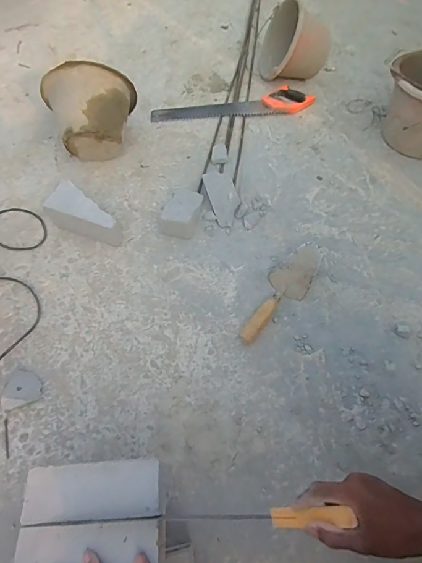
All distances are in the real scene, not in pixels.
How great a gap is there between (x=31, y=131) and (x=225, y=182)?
2.235ft

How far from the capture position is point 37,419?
0.732m

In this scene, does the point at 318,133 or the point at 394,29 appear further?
the point at 394,29

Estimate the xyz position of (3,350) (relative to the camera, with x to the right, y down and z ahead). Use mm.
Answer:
(-459, 153, 806)

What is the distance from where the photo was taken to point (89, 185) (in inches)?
41.52

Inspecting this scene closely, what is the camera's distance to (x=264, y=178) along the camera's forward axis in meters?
1.062

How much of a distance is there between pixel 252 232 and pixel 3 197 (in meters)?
0.710

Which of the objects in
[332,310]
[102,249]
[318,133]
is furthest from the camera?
[318,133]

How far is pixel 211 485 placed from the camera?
0.664 meters

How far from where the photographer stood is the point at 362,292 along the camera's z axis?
0.865 meters

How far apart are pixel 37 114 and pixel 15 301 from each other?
0.716 metres

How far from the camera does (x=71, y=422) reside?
728 millimetres

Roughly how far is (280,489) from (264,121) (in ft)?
3.435

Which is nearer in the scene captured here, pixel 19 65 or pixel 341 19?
pixel 19 65

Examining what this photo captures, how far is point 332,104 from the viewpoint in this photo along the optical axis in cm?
123.8

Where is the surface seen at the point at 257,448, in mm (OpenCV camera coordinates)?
(89, 317, 690)

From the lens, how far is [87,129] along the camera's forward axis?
0.964m

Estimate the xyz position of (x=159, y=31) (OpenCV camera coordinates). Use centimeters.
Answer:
(-21.3, -104.2, 152.2)

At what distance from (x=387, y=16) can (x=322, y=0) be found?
0.300m

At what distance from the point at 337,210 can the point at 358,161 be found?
20.5 centimetres

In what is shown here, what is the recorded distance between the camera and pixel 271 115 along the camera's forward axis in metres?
1.204

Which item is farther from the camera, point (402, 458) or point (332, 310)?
point (332, 310)

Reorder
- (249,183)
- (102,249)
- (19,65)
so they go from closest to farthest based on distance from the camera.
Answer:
(102,249), (249,183), (19,65)
